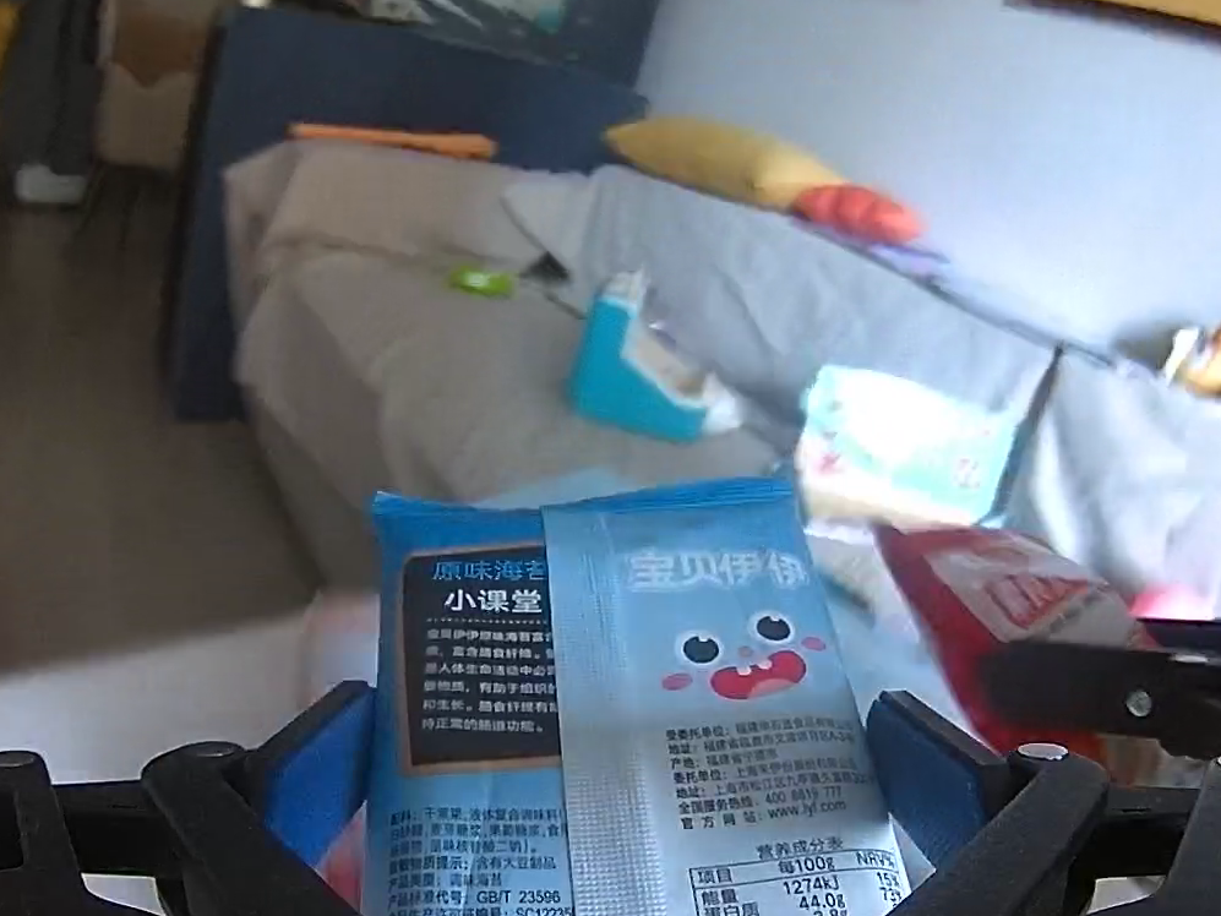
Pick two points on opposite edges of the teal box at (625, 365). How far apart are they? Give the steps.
True size ≈ 19.5 cm
Endpoints: (586, 315), (686, 443)
Size in the image = √((686 - 586)² + (443 - 315)²) = 162 px
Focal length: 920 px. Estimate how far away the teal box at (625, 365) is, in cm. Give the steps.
Distance = focal length · true size / size in the image = 920 · 19.5 / 162 = 110.7 cm
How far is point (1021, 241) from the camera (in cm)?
130.1
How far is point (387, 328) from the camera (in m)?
1.283
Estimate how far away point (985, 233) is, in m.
1.359
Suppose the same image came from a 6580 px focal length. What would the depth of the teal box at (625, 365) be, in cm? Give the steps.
Distance = focal length · true size / size in the image = 6580 · 19.5 / 162 = 792.0 cm
